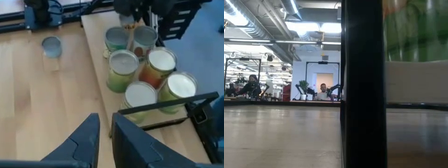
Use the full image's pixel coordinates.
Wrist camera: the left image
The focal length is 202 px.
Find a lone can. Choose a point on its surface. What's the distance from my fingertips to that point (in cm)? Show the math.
Where the fingertips would meet: at (104, 121), depth ~ 11.0 cm
Lone can: at (51, 46), depth ~ 63.4 cm
Ahead = object depth - fingertip depth = 63.4 - 11.0 = 52.4 cm
Right of the fingertips ~ -11.9 cm
Down from the fingertips ~ -14.4 cm
Total distance = sqrt(ahead**2 + right**2 + down**2) = sqrt(52.4**2 + (-11.9)**2 + (-14.4)**2) = 55.6 cm
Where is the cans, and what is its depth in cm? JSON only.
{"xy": [146, 66], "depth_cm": 49.1}
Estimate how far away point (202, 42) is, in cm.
176.2
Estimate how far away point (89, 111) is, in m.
0.560
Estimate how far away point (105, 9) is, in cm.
71.8
